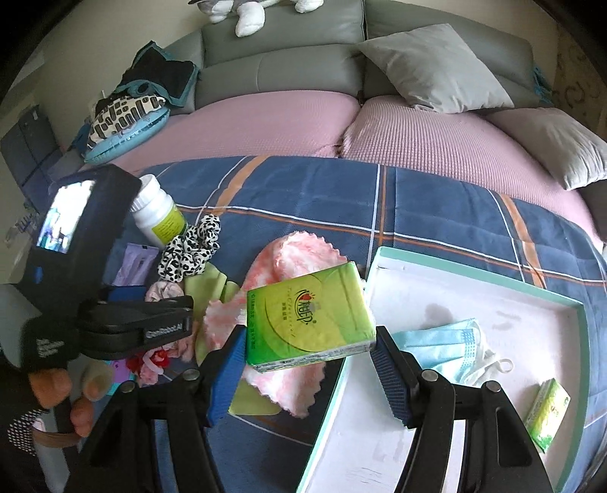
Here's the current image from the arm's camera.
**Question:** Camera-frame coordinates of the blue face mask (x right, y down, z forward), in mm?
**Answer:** 110, 61, 140

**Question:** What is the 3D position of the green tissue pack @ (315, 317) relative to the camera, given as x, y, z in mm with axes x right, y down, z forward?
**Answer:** 3, 23, 106

